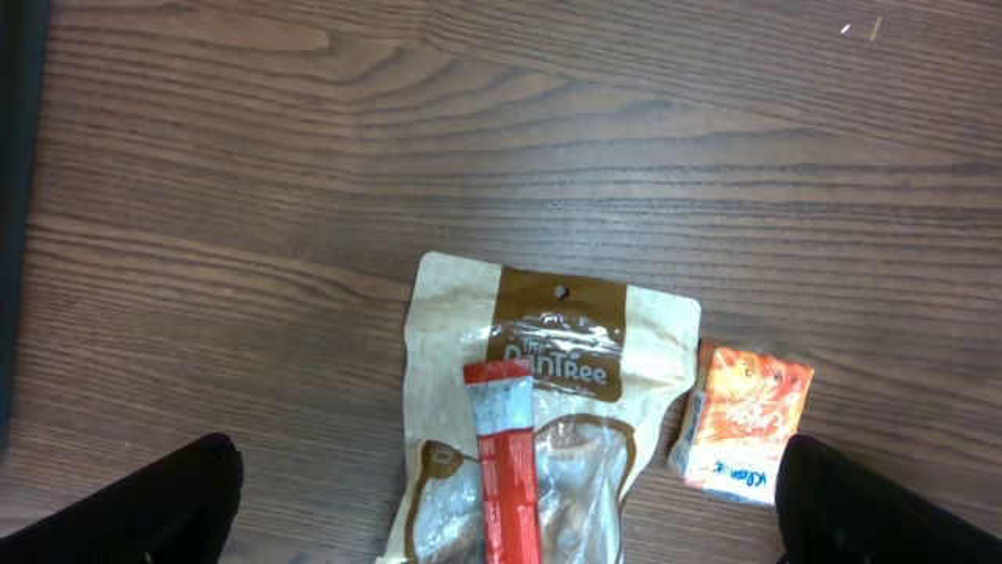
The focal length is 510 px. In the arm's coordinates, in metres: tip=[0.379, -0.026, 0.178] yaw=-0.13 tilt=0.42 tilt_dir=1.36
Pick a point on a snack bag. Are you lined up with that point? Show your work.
Snack bag: pixel (749, 392)
Spot straight below the gripper: (488, 339)
Gap right in the image ≈ 0.132 m
Gap up in the image ≈ -0.026 m
Image right, in the arm's axes = (cos(yaw), sin(yaw)) = (cos(-0.13), sin(-0.13)) = (0.992, -0.130)
Image up, in the arm's axes = (-sin(yaw), cos(yaw)) = (0.130, 0.992)
Move = gap right × image right + gap up × image up = 0.132 × (0.992, -0.130) + (-0.026) × (0.130, 0.992) = (0.128, -0.043) m
Target = tip + move = (0.379, -0.026) + (0.128, -0.043) = (0.507, -0.069) m
Length of the move = √(0.128² + (-0.043)²) = 0.135 m
Lined up (within 0.02 m)? 0.135 ≥ 0.02, so no
